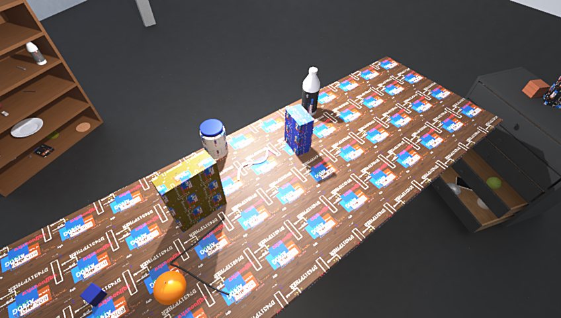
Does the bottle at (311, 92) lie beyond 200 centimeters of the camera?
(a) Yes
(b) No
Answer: b
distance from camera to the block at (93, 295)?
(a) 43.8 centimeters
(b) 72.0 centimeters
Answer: b
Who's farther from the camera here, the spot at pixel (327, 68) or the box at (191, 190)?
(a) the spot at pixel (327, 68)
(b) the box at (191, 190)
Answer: a
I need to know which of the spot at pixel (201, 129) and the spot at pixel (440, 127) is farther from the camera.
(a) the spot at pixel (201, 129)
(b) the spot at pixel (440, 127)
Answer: b
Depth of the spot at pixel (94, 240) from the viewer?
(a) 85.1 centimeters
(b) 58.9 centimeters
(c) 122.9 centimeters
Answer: a
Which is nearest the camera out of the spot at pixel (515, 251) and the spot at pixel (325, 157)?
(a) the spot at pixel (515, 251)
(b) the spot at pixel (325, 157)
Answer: b
